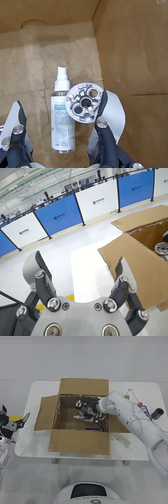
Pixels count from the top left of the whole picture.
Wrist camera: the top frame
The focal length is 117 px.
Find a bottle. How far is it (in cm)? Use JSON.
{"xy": [62, 126], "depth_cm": 17.3}
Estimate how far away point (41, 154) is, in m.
0.21
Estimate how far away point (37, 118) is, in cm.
21.0
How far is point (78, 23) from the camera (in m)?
0.21
